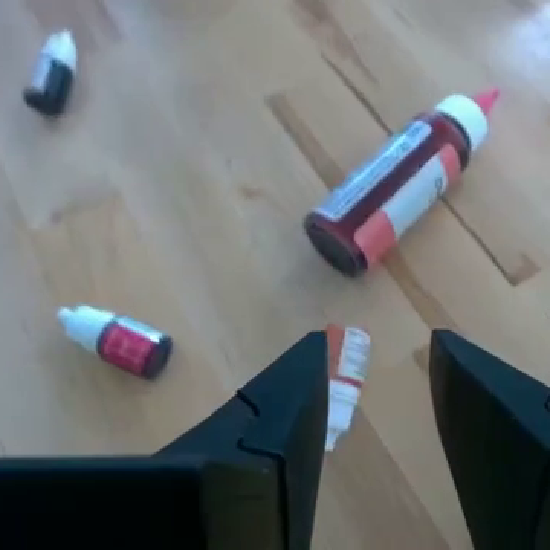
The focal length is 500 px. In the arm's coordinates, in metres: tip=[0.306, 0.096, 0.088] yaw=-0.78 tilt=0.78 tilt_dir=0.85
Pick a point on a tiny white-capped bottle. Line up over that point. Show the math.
Tiny white-capped bottle: at (344, 375)
Going straight down, the gripper lands at: (379, 418)
Gap right in the picture ≈ -0.014 m
Gap up in the picture ≈ 0.014 m
Picture right, in the arm's axes = (cos(yaw), sin(yaw)) = (cos(-0.78), sin(-0.78)) = (0.711, -0.703)
Picture up, in the arm's axes = (-sin(yaw), cos(yaw)) = (0.703, 0.711)
Move = gap right * picture right + gap up * picture up = -0.014 * (0.711, -0.703) + 0.014 * (0.703, 0.711) = (0.000, 0.020) m
Target = tip + move = (0.306, 0.096) + (0.000, 0.020) = (0.306, 0.116) m
Length of the move = sqrt(0.000^2 + 0.020^2) = 0.02000 m
Already lined up (within 0.02 m)? 0.02000 >= 0.02, so no
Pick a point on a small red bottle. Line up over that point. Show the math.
Small red bottle: at (119, 342)
Going straight down, the gripper lands at: (379, 418)
Gap right in the picture ≈ -0.101 m
Gap up in the picture ≈ 0.025 m
Picture right, in the arm's axes = (cos(yaw), sin(yaw)) = (cos(-0.78), sin(-0.78)) = (0.711, -0.703)
Picture up, in the arm's axes = (-sin(yaw), cos(yaw)) = (0.703, 0.711)
Move = gap right * picture right + gap up * picture up = -0.101 * (0.711, -0.703) + 0.025 * (0.703, 0.711) = (-0.054, 0.089) m
Target = tip + move = (0.306, 0.096) + (-0.054, 0.089) = (0.252, 0.185) m
Length of the move = sqrt((-0.054)^2 + 0.089^2) = 0.104 m
Already lined up (within 0.02 m)? 0.104 >= 0.02, so no
